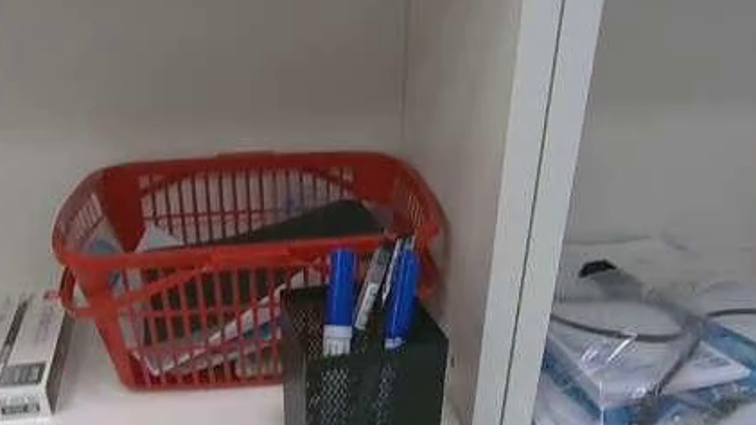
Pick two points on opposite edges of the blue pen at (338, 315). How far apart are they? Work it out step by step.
Physical size ~ 5.2 cm
Edge pixels: (337, 354), (342, 250)
Size in the image = sqrt((342 - 337)**2 + (354 - 250)**2) = 104 px
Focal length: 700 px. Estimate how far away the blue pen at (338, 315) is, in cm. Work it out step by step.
Depth = focal length * physical size / size in the image = 700 * 5.2 / 104 = 35.0 cm
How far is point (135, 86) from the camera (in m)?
0.540
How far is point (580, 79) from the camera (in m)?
0.327
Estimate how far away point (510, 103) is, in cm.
33.2
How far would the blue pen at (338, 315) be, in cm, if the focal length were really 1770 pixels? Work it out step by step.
Depth = focal length * physical size / size in the image = 1770 * 5.2 / 104 = 88.5 cm
